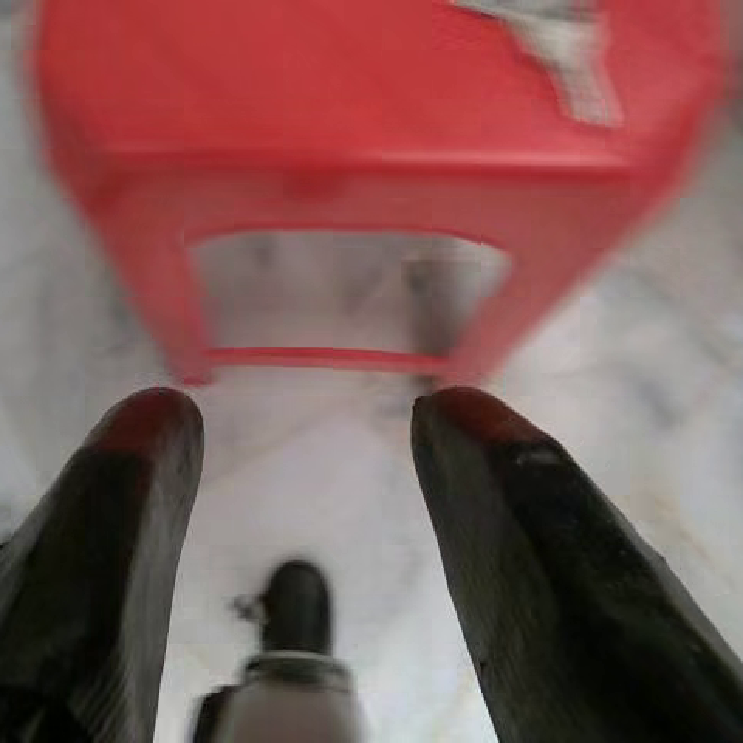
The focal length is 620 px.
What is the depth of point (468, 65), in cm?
22.7
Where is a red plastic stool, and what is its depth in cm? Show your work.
Position in the image: (202, 119)
Edge pixels: (71, 191), (666, 191)
Span in the image = 666 - 71 = 595 px
Real span ≈ 22.4 cm
Depth = focal length · real span / span in the image = 620 · 22.4 / 595 = 23.3 cm
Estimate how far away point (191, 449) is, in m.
0.10
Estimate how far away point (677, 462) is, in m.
0.64
